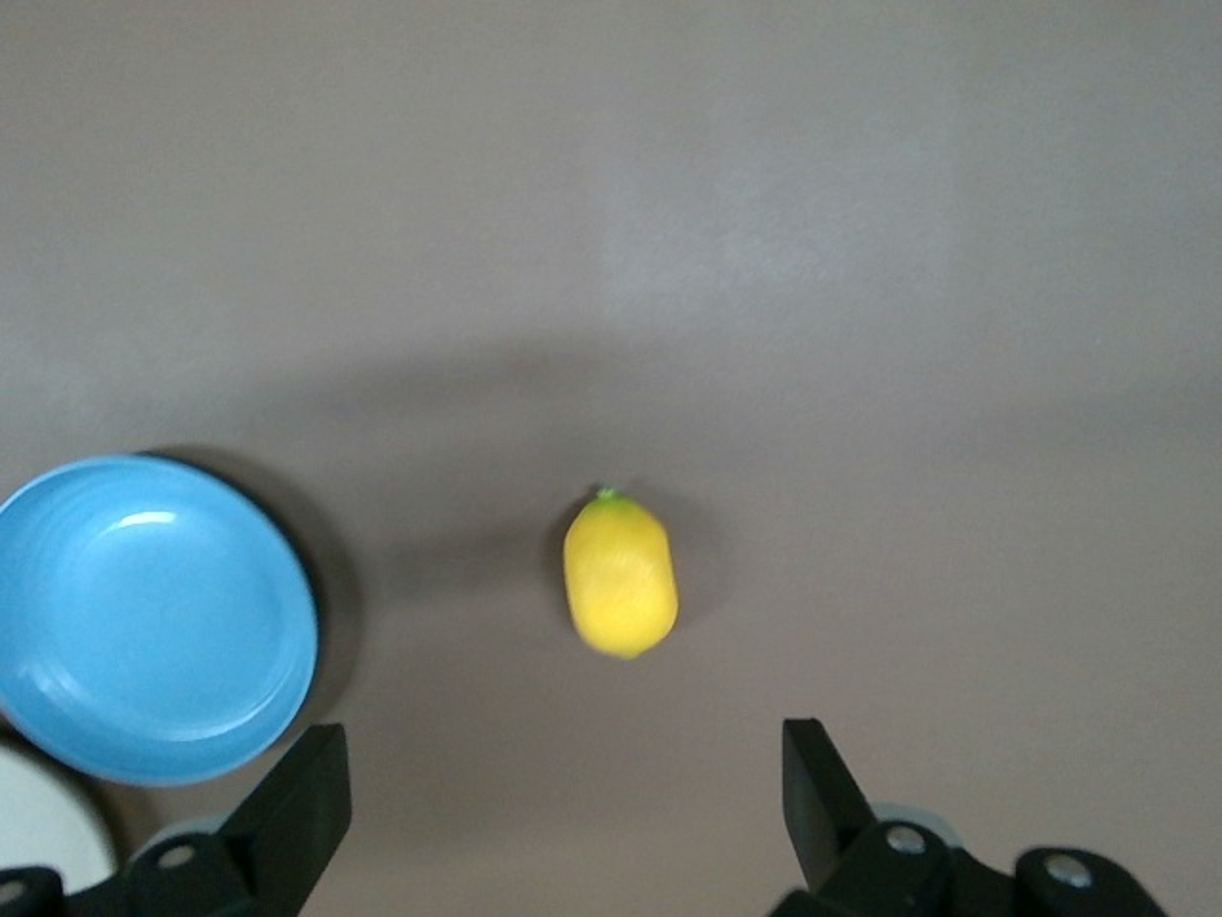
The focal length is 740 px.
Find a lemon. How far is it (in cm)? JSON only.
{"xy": [619, 577], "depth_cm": 37.9}
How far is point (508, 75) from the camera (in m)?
0.386
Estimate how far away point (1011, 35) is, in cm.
38.2
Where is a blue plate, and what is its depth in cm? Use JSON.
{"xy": [153, 616], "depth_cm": 43.6}
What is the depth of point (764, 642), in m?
0.448
